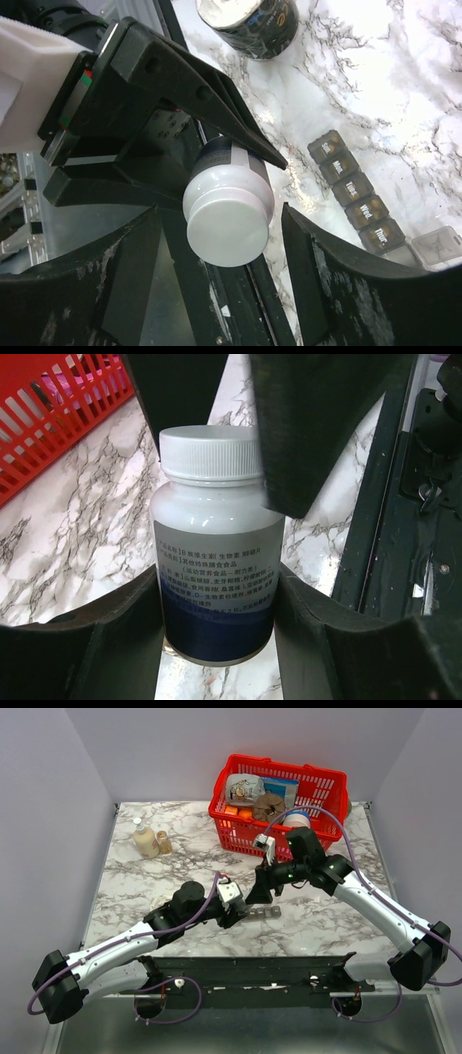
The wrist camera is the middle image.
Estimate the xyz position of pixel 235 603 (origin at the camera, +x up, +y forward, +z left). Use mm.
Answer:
(-25, 97, -1)

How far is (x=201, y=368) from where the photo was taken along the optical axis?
0.11 metres

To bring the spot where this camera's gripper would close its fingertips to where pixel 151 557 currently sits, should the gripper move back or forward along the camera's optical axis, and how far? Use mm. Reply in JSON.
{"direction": "forward", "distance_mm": 184}

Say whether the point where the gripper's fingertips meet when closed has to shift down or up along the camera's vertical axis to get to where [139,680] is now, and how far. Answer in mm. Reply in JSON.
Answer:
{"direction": "down", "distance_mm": 33}

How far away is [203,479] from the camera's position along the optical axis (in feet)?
0.27

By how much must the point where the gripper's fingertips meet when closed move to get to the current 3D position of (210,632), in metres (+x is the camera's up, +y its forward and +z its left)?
(-0.018, -0.049, 0.002)

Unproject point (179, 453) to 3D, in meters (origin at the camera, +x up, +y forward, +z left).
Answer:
(0.023, 0.083, 0.016)

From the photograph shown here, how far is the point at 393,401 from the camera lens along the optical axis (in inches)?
16.85

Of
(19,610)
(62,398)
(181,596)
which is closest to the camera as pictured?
(181,596)

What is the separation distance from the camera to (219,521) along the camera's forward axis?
0.279 ft

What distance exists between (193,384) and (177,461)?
0.156 ft

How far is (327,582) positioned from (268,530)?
0.26 metres

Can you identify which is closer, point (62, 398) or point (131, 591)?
point (131, 591)

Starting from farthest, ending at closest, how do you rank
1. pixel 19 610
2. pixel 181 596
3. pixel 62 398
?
1. pixel 62 398
2. pixel 19 610
3. pixel 181 596

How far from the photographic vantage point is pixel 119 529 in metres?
0.35

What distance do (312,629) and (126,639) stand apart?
5.4cm

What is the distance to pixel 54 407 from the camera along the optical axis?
0.33m

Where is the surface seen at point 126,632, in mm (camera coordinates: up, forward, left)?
(-31, 84, 32)

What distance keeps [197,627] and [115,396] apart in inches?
16.14

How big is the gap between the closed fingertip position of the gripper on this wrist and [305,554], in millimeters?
206

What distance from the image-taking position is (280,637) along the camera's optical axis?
0.12 metres

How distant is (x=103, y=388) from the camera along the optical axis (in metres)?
0.37

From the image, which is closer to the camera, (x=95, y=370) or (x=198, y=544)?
(x=198, y=544)

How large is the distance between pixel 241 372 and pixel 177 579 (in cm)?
44.9

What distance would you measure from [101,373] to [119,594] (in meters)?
0.36

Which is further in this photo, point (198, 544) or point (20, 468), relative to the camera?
point (20, 468)

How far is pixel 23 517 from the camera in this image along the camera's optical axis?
35.3cm
